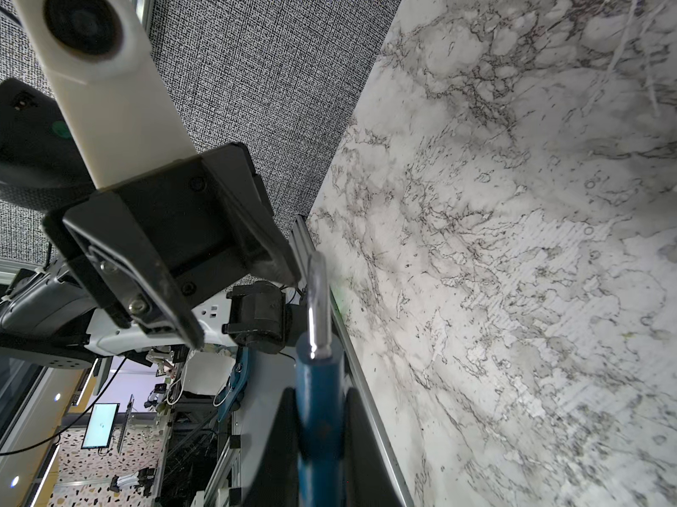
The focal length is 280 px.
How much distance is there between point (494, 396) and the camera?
0.23m

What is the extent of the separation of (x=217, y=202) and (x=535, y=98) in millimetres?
271

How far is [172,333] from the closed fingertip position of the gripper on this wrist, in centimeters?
8.4

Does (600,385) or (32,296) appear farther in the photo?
(32,296)

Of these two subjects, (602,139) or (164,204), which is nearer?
(164,204)

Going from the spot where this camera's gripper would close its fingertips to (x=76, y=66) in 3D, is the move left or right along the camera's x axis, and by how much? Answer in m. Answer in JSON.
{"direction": "left", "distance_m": 0.088}

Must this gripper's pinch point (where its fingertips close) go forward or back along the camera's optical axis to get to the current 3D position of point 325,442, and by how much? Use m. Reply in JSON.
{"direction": "back", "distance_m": 0.022}

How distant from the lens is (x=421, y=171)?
350 millimetres

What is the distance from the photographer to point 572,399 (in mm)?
187

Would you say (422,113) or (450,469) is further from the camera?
(422,113)

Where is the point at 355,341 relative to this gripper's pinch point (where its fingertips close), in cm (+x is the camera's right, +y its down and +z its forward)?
(2.7, 6.5, 30.1)

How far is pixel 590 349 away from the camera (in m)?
0.18

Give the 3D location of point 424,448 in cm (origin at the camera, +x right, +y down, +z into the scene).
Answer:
(7.8, 16.7, 27.0)

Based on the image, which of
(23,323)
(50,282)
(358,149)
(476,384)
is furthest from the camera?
(358,149)

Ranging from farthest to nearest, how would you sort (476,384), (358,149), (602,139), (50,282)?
(358,149), (50,282), (476,384), (602,139)

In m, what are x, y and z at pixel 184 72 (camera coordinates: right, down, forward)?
(-0.289, -0.319, 0.509)

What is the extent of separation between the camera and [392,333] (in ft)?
1.10

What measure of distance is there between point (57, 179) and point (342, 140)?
1.569ft

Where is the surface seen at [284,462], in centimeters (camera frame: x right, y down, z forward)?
(-1.2, 4.4, 6.5)

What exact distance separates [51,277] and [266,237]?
0.33m

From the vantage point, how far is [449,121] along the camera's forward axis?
32.7 cm

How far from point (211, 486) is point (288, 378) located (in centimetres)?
48.1

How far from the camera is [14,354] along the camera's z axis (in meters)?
0.33

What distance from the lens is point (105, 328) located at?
381 millimetres

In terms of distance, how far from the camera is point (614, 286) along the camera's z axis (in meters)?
0.18

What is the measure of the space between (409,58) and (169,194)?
1.405 ft
